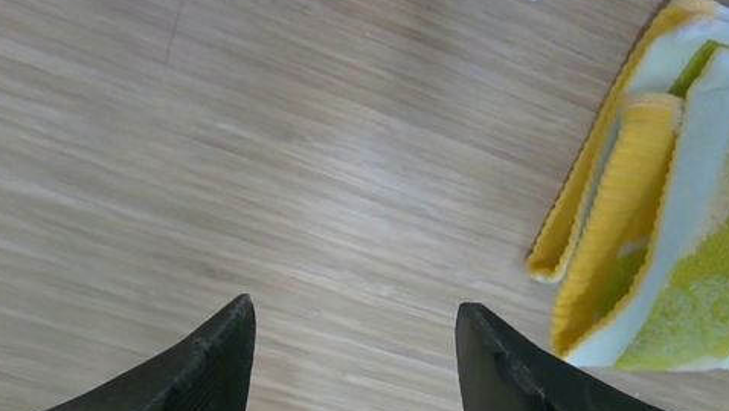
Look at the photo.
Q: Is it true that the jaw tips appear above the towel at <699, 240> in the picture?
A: no
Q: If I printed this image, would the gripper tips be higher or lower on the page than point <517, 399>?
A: higher
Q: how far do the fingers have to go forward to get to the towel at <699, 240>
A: 5.8 cm
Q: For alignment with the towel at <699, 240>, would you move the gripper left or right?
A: right
